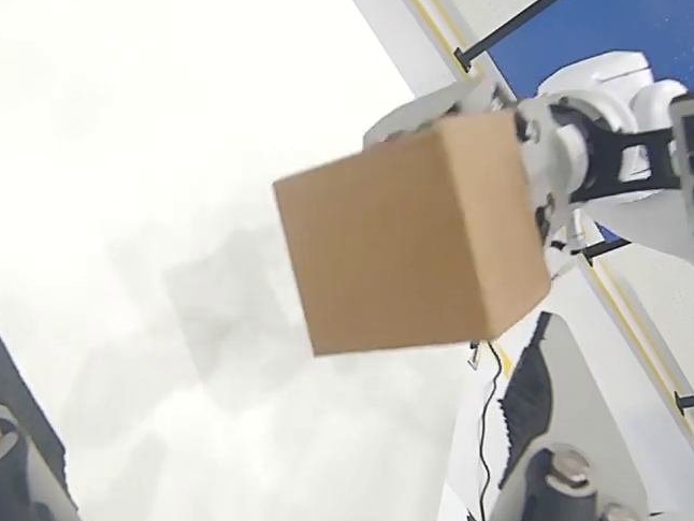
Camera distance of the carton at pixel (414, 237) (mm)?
About 189 millimeters.
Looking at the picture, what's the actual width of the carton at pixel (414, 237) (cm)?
The carton at pixel (414, 237): about 10.6 centimeters.
